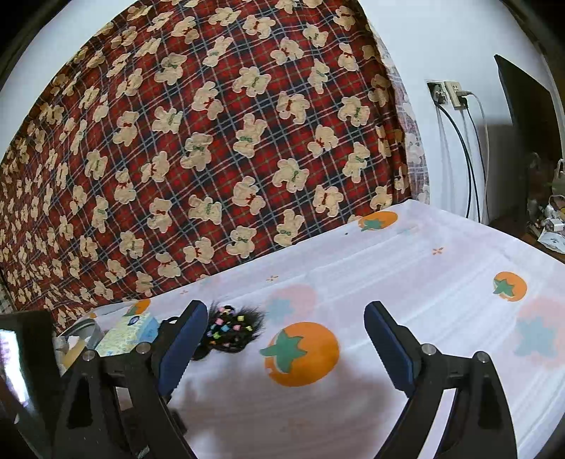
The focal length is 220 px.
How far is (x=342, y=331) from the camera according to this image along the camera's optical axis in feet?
0.69

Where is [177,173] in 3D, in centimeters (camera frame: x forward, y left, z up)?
(36.5, 20.7, 13.5)

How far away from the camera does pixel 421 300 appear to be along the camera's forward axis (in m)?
0.20

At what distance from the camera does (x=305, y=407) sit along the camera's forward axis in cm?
14.0

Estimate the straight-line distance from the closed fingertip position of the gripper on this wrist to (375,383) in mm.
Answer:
107

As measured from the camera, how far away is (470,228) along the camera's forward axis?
0.863 feet

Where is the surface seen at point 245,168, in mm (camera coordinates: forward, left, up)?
(394, 75, 143)

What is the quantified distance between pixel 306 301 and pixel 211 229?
258 mm

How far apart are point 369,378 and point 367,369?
0.01m

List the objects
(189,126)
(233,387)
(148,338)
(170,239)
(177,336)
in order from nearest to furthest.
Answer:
(177,336) < (233,387) < (148,338) < (189,126) < (170,239)

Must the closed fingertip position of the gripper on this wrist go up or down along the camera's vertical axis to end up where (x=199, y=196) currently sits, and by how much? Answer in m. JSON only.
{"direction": "up", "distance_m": 0.130}

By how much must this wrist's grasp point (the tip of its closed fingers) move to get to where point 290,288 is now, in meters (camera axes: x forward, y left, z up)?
(0.195, -0.007, -0.032)

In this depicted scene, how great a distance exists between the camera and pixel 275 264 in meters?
0.42

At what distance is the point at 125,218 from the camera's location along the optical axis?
0.38m

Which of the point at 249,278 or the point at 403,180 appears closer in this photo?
the point at 249,278

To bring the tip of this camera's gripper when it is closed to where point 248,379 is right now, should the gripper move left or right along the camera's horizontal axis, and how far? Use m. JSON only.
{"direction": "left", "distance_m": 0.038}

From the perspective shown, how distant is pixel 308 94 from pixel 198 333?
1.454 feet

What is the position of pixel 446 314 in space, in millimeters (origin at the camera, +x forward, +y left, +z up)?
(166, -163, -72)

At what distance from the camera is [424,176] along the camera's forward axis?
1.341 ft

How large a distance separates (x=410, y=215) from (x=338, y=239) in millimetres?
163

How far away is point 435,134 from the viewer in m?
0.43

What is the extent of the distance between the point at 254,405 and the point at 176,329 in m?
0.13

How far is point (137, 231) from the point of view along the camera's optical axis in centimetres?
39.3

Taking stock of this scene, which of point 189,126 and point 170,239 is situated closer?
point 189,126

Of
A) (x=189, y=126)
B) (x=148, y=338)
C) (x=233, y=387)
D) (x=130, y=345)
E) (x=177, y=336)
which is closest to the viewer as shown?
(x=177, y=336)

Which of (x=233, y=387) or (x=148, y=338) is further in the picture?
(x=148, y=338)

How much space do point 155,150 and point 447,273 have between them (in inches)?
20.69
